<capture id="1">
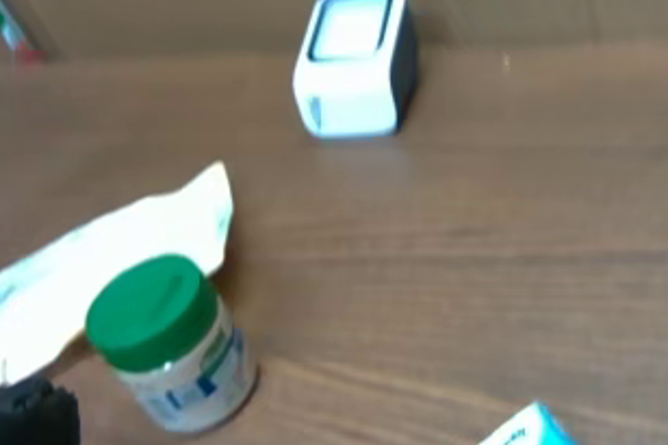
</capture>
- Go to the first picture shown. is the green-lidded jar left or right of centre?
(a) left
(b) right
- (a) left
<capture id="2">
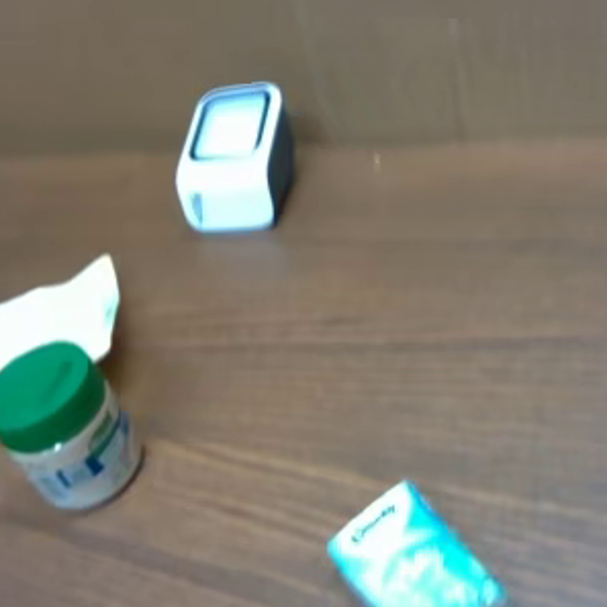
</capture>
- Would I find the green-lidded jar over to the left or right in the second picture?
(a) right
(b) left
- (b) left
